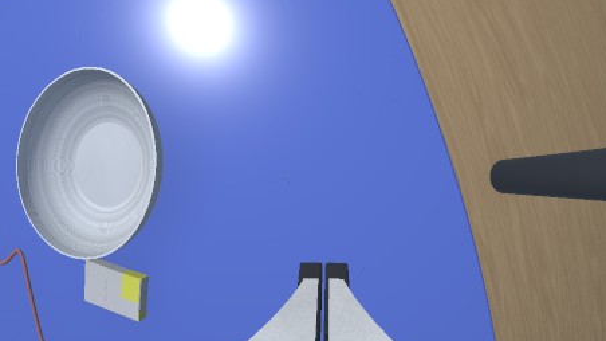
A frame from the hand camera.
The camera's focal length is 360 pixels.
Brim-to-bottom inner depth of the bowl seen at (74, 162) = 36 millimetres
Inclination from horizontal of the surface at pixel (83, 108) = 35 degrees
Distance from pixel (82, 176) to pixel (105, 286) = 83 millimetres
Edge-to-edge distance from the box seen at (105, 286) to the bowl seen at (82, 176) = 17 millimetres
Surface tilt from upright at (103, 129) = 89 degrees
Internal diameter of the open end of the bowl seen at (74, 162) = 122 millimetres
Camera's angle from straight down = 4 degrees
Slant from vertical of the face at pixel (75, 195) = 64 degrees
